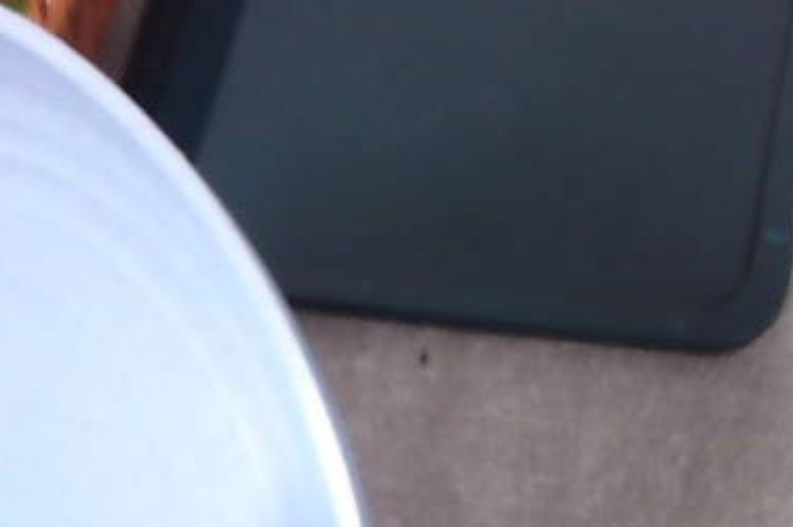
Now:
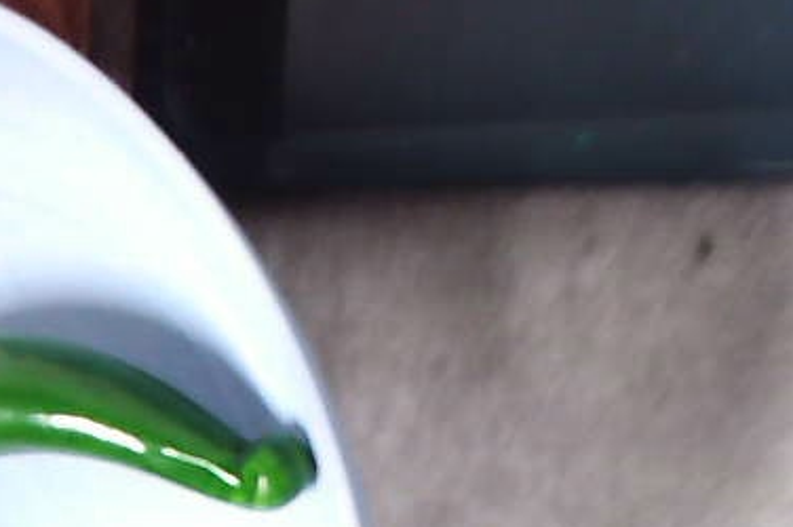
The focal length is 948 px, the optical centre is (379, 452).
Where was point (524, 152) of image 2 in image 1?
[335, 288]
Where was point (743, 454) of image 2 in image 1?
[432, 467]
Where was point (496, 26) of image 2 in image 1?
[330, 220]
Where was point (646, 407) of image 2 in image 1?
[382, 438]
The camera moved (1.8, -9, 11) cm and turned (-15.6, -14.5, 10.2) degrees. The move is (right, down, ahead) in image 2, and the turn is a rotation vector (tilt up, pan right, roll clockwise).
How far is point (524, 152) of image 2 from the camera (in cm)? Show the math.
Same point in image 1: (335, 288)
Lens distortion: small
Without the rotation = (335, 288) rotated by (15.6, 14.5, -10.2) degrees = (528, -15)
Parallax in y = -15 - 152 = -167 px
Pixels from centre = -15 - 452 = -467 px
Depth = (focal length * move down - pixels from centre * move ahead) / parallax = (948 * (-9) - (-467) * 11) / (-167) = (-8532 - (-5137)) / (-167) = -3395 / (-167) = 20.3 cm
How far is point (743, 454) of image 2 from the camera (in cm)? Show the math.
Same point in image 1: (432, 467)
Lens distortion: small
Without the rotation = (432, 467) rotated by (15.6, 14.5, -10.2) degrees = (666, 164)
Parallax in y = 164 - 454 = -290 px
Pixels from centre = 164 - 452 = -288 px
Depth = (focal length * move down - pixels from centre * move ahead) / parallax = (948 * (-9) - (-288) * 11) / (-290) = (-8532 - (-3168)) / (-290) = -5364 / (-290) = 18.5 cm
